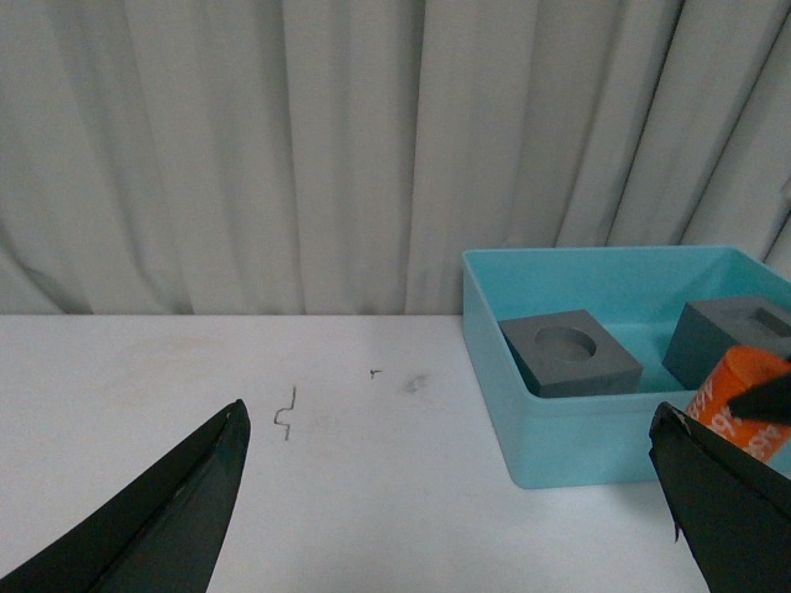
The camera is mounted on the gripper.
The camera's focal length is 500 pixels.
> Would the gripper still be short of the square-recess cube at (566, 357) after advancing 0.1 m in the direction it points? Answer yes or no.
Yes
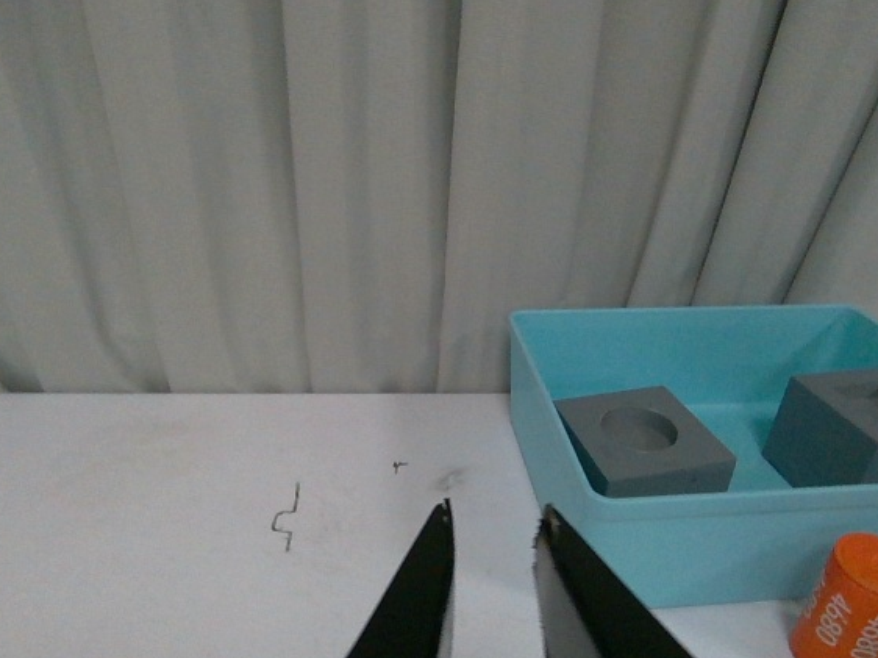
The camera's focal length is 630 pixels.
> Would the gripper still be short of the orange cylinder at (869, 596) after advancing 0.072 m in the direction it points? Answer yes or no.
Yes
